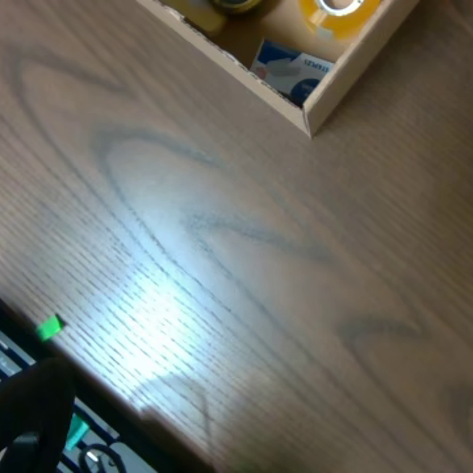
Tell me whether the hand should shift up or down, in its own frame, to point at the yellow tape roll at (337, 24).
up
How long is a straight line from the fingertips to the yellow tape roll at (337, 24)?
258 millimetres
